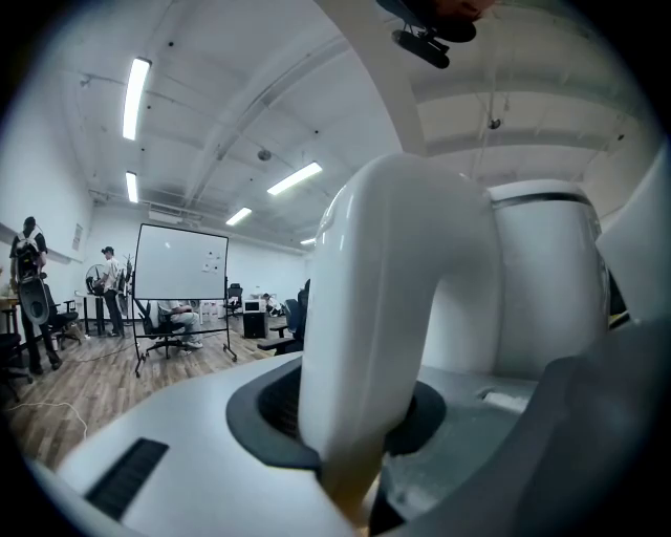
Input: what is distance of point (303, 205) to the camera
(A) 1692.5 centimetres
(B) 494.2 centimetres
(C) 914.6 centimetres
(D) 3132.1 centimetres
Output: (B) 494.2 centimetres
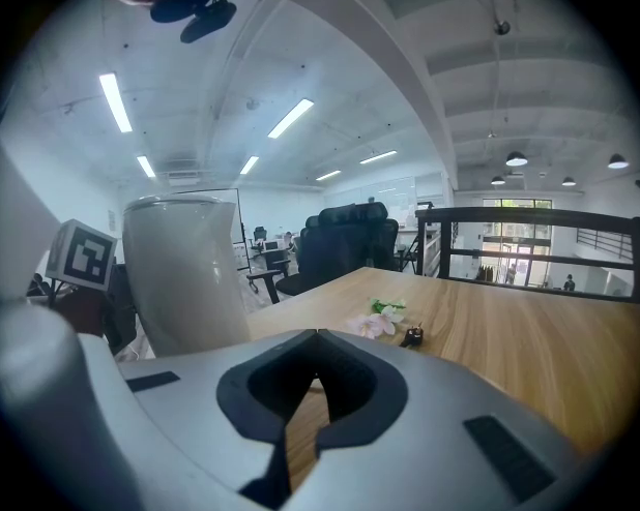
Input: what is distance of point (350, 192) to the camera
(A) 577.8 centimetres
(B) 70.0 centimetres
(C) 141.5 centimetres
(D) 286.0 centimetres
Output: (A) 577.8 centimetres
